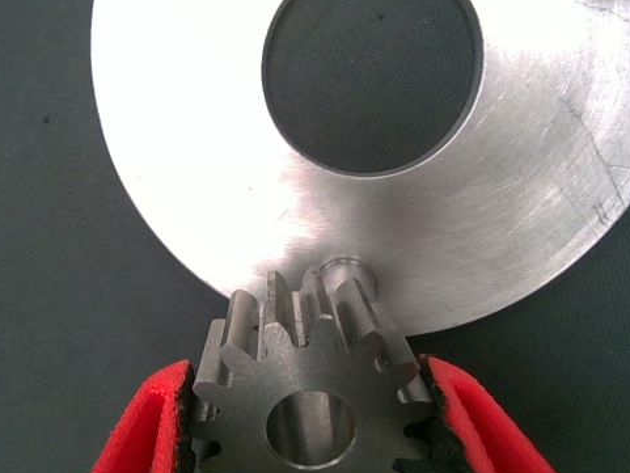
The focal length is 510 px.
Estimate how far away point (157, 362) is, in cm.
15.7
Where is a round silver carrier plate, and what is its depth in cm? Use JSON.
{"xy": [216, 170], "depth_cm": 13.2}
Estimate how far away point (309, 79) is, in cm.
12.7
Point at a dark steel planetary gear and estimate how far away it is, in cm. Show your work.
Location: (307, 426)
Opposite edges: (195, 414), (418, 377)
Size in pixels = √((418 - 195)² + (414 - 377)²) = 226 px
Physical size ≈ 3.8 cm
Distance from the camera = focal length · physical size / size in pixels = 510 · 3.8 / 226 = 8.6 cm
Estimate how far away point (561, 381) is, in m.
0.139
